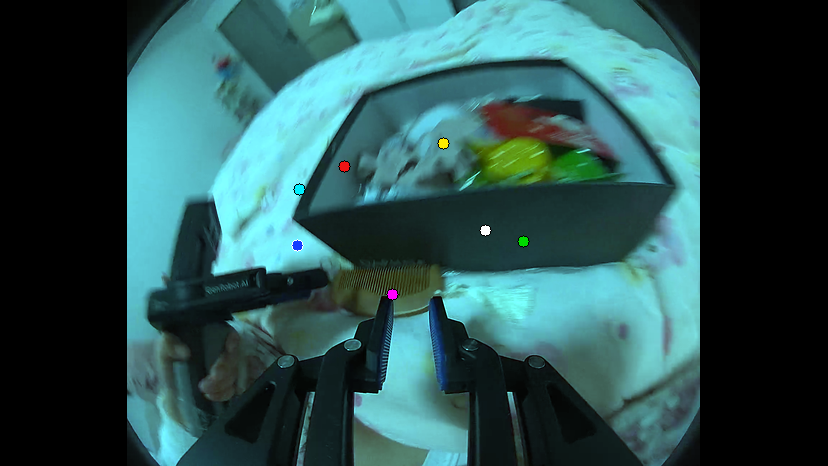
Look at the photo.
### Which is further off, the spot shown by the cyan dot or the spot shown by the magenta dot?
The spot shown by the cyan dot.

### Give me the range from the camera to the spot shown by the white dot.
12.9 cm.

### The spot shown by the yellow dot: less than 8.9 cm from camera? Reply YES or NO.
NO.

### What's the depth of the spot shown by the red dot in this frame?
22.2 cm.

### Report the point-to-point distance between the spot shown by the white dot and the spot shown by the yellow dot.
11.4 cm.

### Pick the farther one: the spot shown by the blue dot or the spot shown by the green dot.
The spot shown by the blue dot.

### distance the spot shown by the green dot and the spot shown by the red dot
18.9 cm.

